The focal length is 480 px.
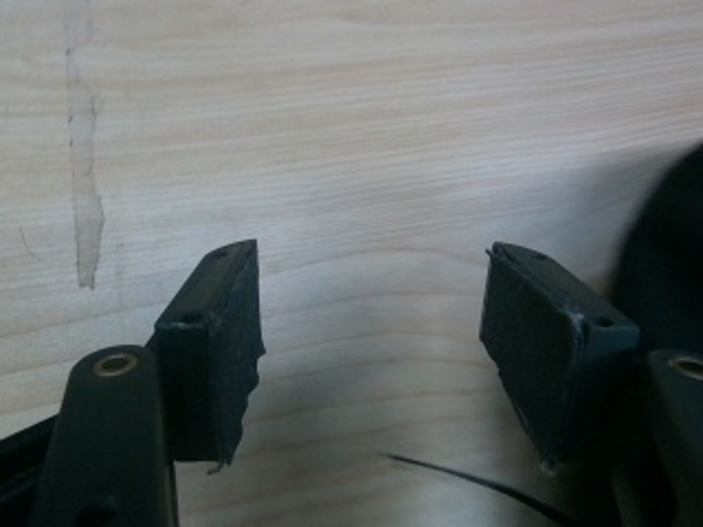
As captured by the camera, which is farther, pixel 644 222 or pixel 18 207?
pixel 644 222

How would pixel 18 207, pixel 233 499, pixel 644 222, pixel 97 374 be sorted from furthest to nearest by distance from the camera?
pixel 644 222 → pixel 18 207 → pixel 233 499 → pixel 97 374

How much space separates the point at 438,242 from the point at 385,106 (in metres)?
0.057

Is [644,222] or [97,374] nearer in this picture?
[97,374]

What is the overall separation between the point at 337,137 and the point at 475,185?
0.173 feet

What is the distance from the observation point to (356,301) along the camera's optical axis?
152mm

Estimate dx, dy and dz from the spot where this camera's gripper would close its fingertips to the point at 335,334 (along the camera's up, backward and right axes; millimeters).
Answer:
(-15, -35, -10)

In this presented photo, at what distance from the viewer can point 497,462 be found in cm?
14.4

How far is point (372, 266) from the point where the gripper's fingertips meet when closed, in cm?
4.3

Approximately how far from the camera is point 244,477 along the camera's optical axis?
0.134 m

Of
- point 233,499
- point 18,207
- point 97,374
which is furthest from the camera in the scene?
point 18,207

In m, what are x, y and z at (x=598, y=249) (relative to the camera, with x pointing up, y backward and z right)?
(0.005, -0.172, 0.087)

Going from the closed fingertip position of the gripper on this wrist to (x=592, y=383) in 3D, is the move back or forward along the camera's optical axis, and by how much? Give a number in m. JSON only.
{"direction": "back", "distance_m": 0.037}

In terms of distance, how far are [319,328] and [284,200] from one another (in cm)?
4.6

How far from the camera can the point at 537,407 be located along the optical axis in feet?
0.277

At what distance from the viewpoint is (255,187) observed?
164 mm

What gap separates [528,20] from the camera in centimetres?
20.4

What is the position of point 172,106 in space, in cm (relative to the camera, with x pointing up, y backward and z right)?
(5.8, -17.2, -6.6)

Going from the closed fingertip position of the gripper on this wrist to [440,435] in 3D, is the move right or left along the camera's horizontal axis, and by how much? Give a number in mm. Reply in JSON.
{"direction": "right", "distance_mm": 22}

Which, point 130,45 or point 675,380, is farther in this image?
point 130,45

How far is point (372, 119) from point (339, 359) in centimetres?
8.9

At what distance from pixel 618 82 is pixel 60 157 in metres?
0.214

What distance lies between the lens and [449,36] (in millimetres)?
195

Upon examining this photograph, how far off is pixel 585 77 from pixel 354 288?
13.0 centimetres

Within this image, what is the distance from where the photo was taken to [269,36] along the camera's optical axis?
0.188 m

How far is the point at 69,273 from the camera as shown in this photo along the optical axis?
0.145 meters

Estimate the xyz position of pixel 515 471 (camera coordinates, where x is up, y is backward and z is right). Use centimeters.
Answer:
(-6.2, -14.4, 4.9)
